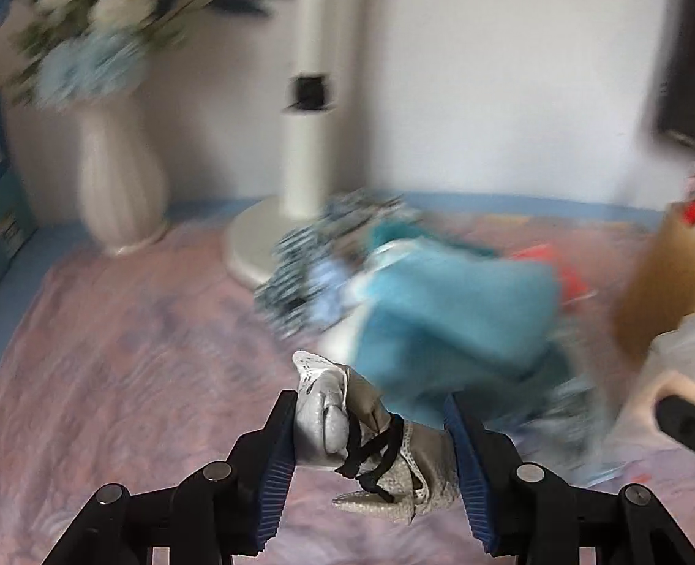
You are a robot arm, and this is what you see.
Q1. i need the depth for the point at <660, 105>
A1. 28.0 cm

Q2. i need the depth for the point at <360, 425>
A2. 10.7 cm

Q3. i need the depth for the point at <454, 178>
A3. 43.4 cm

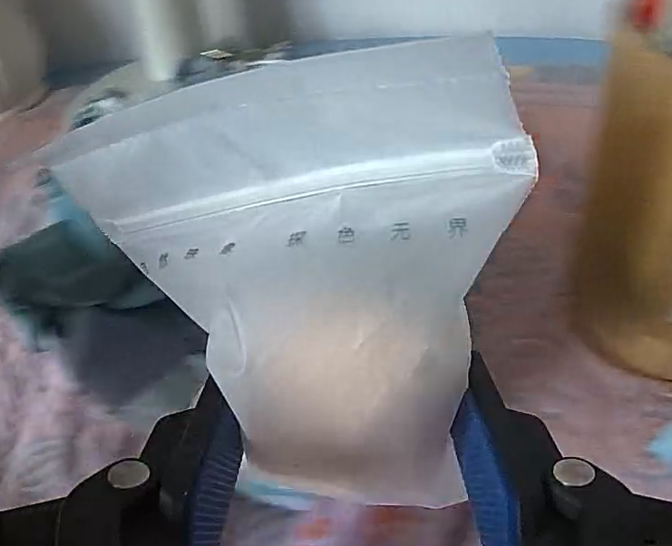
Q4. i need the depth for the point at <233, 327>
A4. 10.3 cm

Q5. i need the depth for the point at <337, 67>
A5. 8.6 cm

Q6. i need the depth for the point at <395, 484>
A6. 11.5 cm

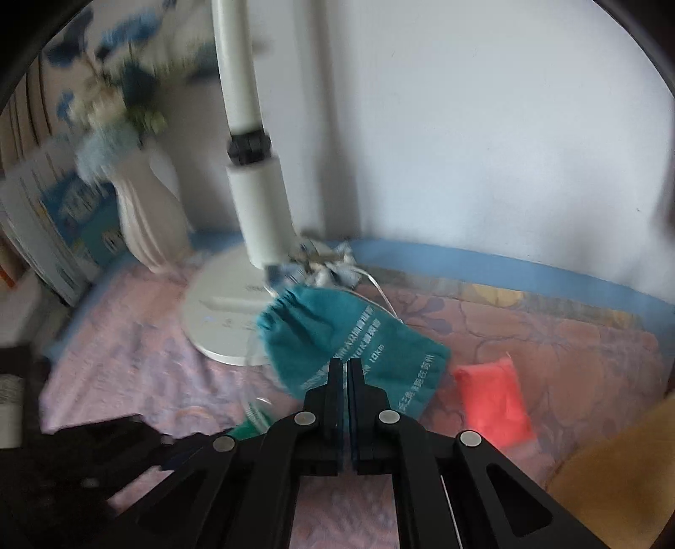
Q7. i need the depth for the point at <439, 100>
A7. 15.5 cm

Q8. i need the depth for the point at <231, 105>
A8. 13.9 cm

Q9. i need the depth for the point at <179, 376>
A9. 18.0 cm

